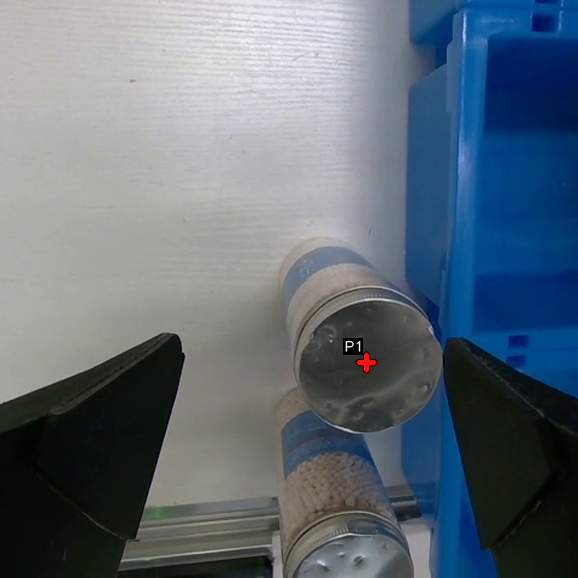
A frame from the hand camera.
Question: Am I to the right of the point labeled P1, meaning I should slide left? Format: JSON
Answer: {"value": false}

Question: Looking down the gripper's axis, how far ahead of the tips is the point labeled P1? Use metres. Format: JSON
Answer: {"value_m": 0.011}

